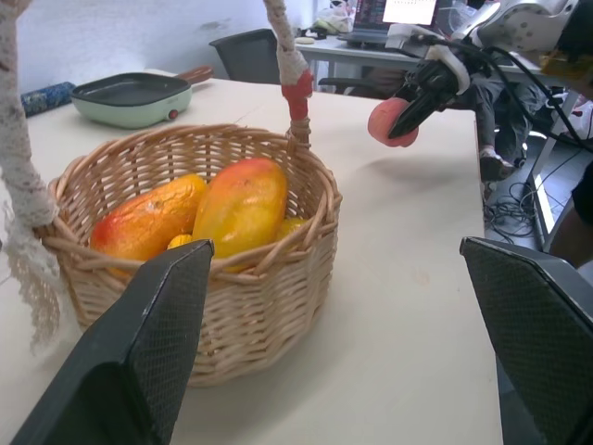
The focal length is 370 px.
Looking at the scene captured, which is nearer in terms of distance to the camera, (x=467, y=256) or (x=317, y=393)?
(x=467, y=256)

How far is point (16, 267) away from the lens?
17.5 cm

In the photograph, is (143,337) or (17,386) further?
(17,386)

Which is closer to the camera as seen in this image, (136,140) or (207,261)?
(207,261)

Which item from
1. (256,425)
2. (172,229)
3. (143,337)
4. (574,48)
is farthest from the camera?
(574,48)

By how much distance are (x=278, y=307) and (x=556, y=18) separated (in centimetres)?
39.7

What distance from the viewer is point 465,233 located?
0.38m

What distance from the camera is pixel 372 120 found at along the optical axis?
0.47 meters

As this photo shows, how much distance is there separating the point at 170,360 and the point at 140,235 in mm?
206

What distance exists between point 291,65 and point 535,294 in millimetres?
218

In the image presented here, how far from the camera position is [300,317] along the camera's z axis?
0.760ft

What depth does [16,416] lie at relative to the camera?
213 millimetres

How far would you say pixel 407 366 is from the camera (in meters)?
0.25

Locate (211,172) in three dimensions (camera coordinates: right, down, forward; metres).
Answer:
(-0.074, -0.047, 0.334)

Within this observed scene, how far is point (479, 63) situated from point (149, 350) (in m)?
0.46

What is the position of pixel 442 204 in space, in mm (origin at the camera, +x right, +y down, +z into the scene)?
(176, -24, 428)

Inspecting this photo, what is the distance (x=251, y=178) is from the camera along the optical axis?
0.850 feet

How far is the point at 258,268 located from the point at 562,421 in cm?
13.4

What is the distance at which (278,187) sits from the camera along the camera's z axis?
0.27m

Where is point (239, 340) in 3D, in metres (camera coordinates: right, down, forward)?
(-0.029, 0.063, 0.200)

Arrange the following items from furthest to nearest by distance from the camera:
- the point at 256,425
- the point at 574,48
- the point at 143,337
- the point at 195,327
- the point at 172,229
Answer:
the point at 574,48 → the point at 172,229 → the point at 256,425 → the point at 195,327 → the point at 143,337

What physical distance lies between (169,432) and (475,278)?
8.0 cm

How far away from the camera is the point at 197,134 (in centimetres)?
32.5
